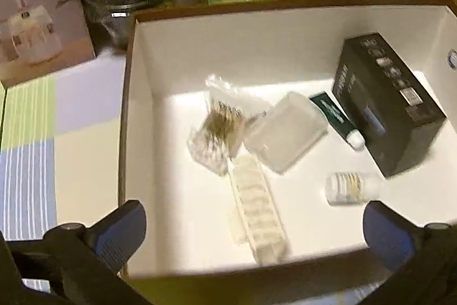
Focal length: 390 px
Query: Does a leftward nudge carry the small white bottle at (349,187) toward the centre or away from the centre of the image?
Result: toward the centre
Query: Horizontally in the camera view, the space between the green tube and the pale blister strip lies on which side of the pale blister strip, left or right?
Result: right
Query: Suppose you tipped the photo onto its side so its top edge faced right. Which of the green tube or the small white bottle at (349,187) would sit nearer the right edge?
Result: the green tube
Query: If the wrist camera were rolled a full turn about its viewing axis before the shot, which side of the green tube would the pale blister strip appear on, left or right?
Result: left
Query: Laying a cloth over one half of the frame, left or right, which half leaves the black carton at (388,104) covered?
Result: right
